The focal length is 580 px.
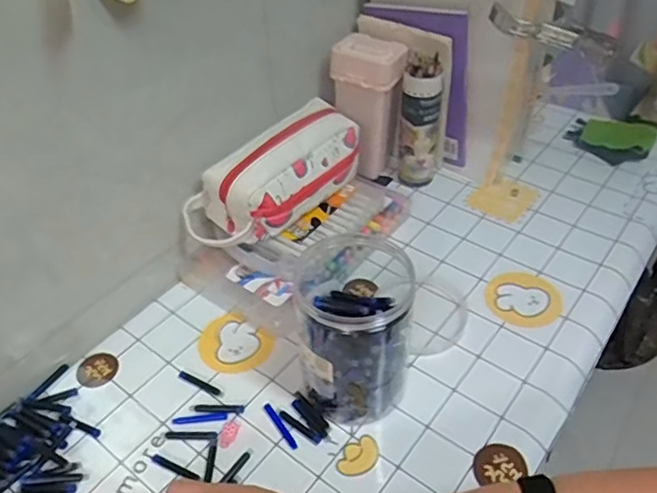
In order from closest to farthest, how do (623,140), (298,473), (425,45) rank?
(298,473) < (425,45) < (623,140)

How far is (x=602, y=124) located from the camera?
2.835ft

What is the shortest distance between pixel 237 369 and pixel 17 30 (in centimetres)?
35.3

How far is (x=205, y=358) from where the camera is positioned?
0.593 metres

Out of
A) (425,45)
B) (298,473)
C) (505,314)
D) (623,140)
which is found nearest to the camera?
(298,473)

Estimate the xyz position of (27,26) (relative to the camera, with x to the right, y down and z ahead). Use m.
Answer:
(-0.222, -0.162, 0.427)

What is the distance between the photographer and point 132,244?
612 millimetres

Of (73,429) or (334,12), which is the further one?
(334,12)

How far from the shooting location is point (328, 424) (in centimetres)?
53.5

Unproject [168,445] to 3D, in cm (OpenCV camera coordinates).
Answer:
(-14.5, 18.0, 52.1)

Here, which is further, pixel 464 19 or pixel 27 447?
pixel 464 19

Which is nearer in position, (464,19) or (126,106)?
(126,106)

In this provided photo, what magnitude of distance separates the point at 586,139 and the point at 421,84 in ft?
1.026

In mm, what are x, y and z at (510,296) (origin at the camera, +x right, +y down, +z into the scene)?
(202, 56, 650)

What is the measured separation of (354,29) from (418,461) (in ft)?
1.750

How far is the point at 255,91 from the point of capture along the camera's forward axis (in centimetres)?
67.4

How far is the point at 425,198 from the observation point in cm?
78.3

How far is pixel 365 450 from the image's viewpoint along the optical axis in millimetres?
515

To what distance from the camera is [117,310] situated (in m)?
0.626

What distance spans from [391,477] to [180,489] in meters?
0.180

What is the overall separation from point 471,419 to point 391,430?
77 mm

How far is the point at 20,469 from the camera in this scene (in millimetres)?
501

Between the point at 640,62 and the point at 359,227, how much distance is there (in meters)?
1.120
